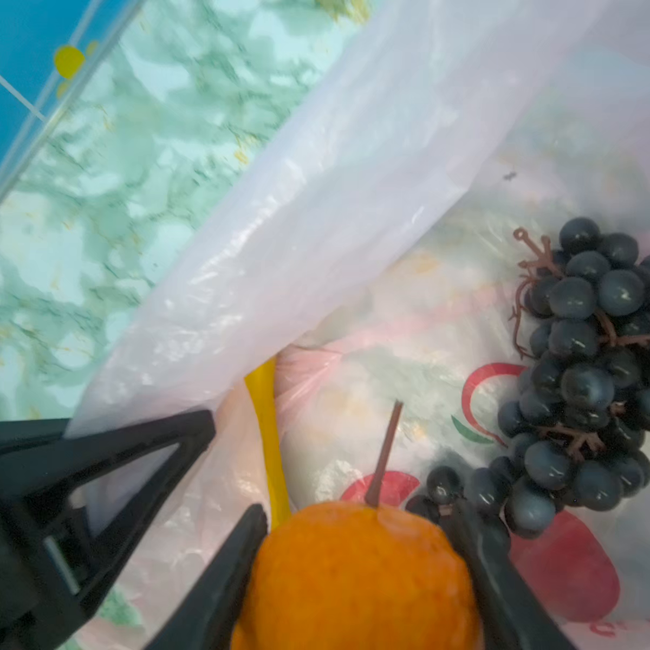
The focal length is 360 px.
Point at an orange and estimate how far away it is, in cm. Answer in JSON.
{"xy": [358, 578], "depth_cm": 6.6}
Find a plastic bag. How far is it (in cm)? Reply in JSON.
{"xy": [405, 77], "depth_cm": 9.5}
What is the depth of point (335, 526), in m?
0.075
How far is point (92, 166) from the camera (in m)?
0.285
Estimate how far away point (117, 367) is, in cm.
12.6
